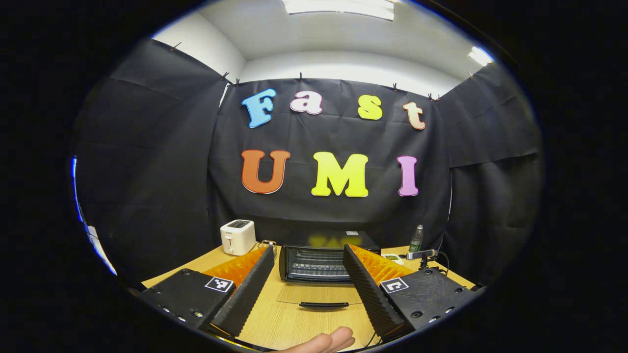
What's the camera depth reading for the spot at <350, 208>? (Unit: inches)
33.1
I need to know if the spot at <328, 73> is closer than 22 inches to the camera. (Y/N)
N.
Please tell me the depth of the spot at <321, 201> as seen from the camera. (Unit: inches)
33.5
